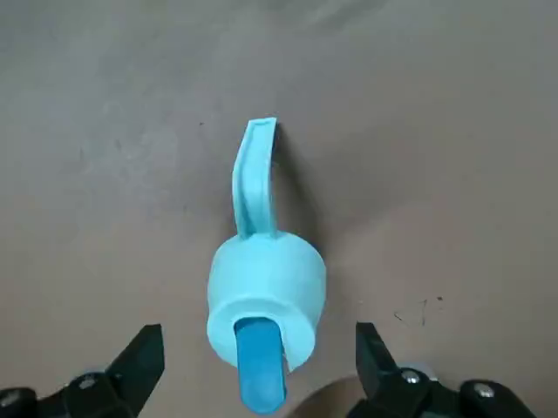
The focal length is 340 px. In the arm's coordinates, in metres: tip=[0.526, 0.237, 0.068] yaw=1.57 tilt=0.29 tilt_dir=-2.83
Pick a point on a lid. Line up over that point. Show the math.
Lid: at (266, 282)
Where the gripper would land: (261, 328)
Error right in the image ≈ 0.002 m
Error up in the image ≈ 0.021 m
Image right, in the arm's axes = (cos(yaw), sin(yaw)) = (cos(1.57), sin(1.57)) = (0.001, 1.000)
Image up, in the arm's axes = (-sin(yaw), cos(yaw)) = (-1.000, 0.001)
Move = error right * image right + error up * image up = 0.002 * (0.001, 1.000) + 0.021 * (-1.000, 0.001) = (-0.021, 0.002) m
Goal = tip + move = (0.526, 0.237) + (-0.021, 0.002) = (0.505, 0.239) m
Distance to move = sqrt((-0.021)^2 + 0.002^2) = 0.021 m
Lined up already (within 0.02 m)? 0.021 >= 0.02, so no
